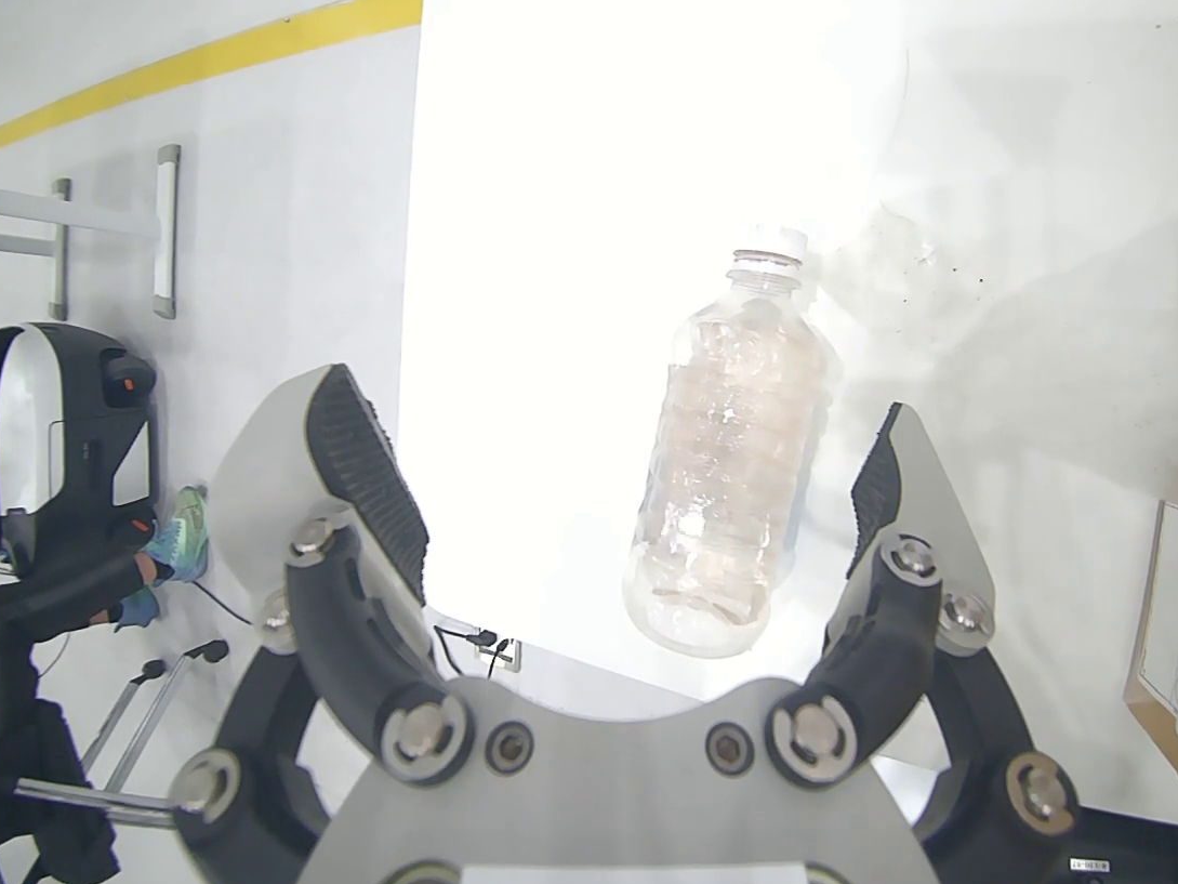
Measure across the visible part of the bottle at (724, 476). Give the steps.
Actual size ~ 18.0 cm
Edges: (688, 654), (776, 231)
Apparent size = sqrt((776 - 688)**2 + (654 - 231)**2) = 432 px
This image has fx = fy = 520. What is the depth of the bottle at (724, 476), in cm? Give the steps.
Depth = focal length * actual size / apparent size = 520 * 18.0 / 432 = 21.7 cm
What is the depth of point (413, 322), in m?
0.333
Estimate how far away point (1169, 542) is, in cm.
19.6
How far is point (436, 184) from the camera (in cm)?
32.1
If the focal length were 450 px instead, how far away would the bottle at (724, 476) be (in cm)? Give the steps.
Depth = focal length * actual size / apparent size = 450 * 18.0 / 432 = 18.8 cm
